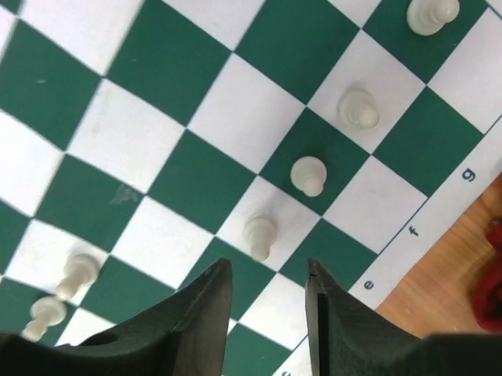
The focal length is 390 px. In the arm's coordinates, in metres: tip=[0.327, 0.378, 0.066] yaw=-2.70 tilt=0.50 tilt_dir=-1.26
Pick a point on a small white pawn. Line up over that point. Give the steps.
Small white pawn: at (259, 228)
Spot straight below the gripper: (265, 230)
Gap right in the picture ≈ -0.003 m
Gap up in the picture ≈ 0.001 m
Picture right, in the arm's axes = (cos(yaw), sin(yaw)) = (cos(-2.70), sin(-2.70)) = (-0.904, -0.427)
Picture up, in the arm's axes = (-sin(yaw), cos(yaw)) = (0.427, -0.904)
Move = gap right × picture right + gap up × picture up = -0.003 × (-0.904, -0.427) + 0.001 × (0.427, -0.904) = (0.003, 0.000) m
Target = tip + move = (0.327, 0.378) + (0.003, 0.000) = (0.330, 0.378) m
Length of the move = √(0.003² + 0.000²) = 0.003 m
Lined up already (within 0.02 m)? 0.003 < 0.02, so yes
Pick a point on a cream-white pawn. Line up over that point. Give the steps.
Cream-white pawn: at (81, 268)
Spot straight below the gripper: (265, 230)
Gap right in the picture ≈ -0.089 m
Gap up in the picture ≈ -0.019 m
Picture right, in the arm's axes = (cos(yaw), sin(yaw)) = (cos(-2.70), sin(-2.70)) = (-0.904, -0.427)
Picture up, in the arm's axes = (-sin(yaw), cos(yaw)) = (0.427, -0.904)
Move = gap right × picture right + gap up × picture up = -0.089 × (-0.904, -0.427) + (-0.019) × (0.427, -0.904) = (0.072, 0.055) m
Target = tip + move = (0.327, 0.378) + (0.072, 0.055) = (0.399, 0.433) m
Length of the move = √(0.072² + 0.055²) = 0.091 m
Lined up already (within 0.02 m)? 0.091 ≥ 0.02, so no
